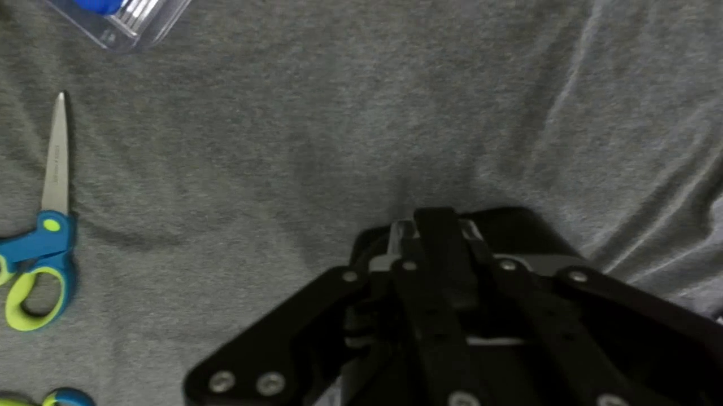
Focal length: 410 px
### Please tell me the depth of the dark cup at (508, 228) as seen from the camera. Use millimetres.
253 mm or so.

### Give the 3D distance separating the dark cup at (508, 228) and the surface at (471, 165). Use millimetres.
About 46 mm.

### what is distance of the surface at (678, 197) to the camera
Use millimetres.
Estimated at 282 mm.

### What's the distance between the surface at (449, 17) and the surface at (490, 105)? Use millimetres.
Around 57 mm.

